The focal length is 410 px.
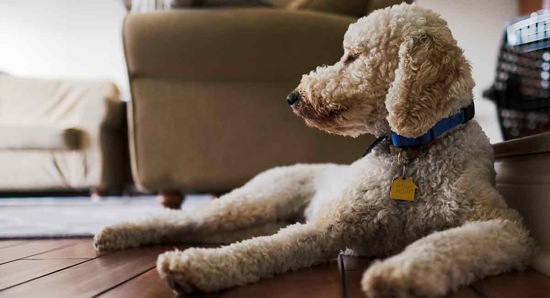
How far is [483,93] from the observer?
2.31 metres

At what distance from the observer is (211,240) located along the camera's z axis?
1.52 metres

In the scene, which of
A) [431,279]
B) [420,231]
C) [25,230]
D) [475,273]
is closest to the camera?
[431,279]

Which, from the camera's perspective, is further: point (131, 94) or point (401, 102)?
point (131, 94)

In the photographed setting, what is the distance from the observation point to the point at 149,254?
1335mm

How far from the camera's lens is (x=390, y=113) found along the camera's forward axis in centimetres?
101

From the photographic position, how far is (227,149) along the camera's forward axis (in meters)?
2.19

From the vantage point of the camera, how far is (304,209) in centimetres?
159

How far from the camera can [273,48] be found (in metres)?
2.11

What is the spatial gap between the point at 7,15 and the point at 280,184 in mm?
6446

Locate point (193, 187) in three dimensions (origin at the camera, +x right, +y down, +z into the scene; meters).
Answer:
(-0.44, 0.20, 2.21)

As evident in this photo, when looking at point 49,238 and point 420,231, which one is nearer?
point 420,231

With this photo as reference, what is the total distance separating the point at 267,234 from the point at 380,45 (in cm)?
77

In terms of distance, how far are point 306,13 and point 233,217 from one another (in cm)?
121

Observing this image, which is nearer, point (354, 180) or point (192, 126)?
point (354, 180)

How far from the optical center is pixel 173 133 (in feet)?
7.09

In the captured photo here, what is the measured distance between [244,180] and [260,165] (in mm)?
120

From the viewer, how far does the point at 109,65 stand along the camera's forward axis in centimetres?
612

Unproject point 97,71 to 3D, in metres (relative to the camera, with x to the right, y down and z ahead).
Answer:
(-2.61, -1.14, 6.11)

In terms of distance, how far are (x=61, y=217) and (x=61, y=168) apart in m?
0.77

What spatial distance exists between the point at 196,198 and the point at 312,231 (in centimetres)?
380

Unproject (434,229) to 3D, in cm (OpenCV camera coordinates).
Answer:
(40, 20, 103)

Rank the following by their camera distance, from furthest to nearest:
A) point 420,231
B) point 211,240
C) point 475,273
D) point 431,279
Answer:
point 211,240
point 420,231
point 475,273
point 431,279
